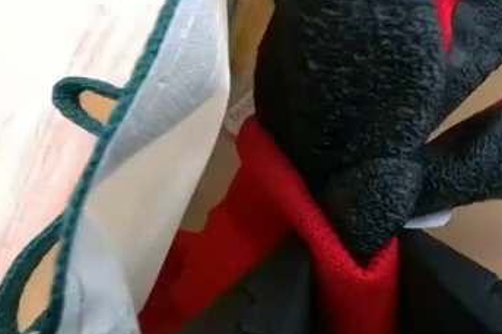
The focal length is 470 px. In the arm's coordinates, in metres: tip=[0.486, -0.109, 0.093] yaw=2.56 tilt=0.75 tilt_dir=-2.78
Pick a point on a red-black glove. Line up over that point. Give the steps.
Red-black glove: at (416, 107)
Spot straight below the gripper: (344, 236)
Offset right in the picture ≈ -0.006 m (as if seen from straight overhead; perspective puts the point's pixel right of the landing spot)
Offset up in the picture ≈ 0.020 m
Picture right, in the arm's axes = (cos(yaw), sin(yaw)) = (cos(2.56), sin(2.56)) = (-0.836, 0.549)
Picture up, in the arm's axes = (-sin(yaw), cos(yaw)) = (-0.549, -0.836)
Move = offset right * picture right + offset up * picture up = -0.006 * (-0.836, 0.549) + 0.020 * (-0.549, -0.836) = (-0.006, -0.020) m
Target = tip + move = (0.486, -0.109) + (-0.006, -0.020) = (0.480, -0.129) m
Length of the move = sqrt((-0.006)^2 + (-0.020)^2) = 0.021 m
Lined up already (within 0.02 m)? 0.021 >= 0.02, so no
